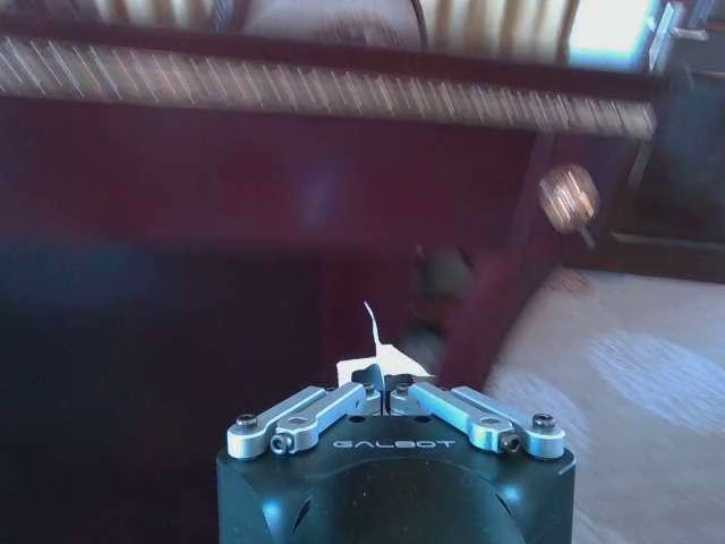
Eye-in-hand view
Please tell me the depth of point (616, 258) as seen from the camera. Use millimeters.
1749
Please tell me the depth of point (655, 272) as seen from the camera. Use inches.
69.5
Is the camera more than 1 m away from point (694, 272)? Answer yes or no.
yes
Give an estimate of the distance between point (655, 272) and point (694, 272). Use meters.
0.156
